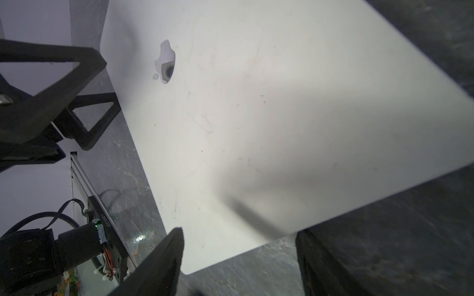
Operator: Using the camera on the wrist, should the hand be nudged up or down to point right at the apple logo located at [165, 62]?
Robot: Up
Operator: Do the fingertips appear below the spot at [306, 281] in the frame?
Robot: No
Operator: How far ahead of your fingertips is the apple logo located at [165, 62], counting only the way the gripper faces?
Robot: 9.4 cm
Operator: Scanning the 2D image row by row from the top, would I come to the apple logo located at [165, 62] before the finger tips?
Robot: Yes
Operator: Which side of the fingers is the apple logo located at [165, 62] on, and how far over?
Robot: Left 6.4 cm
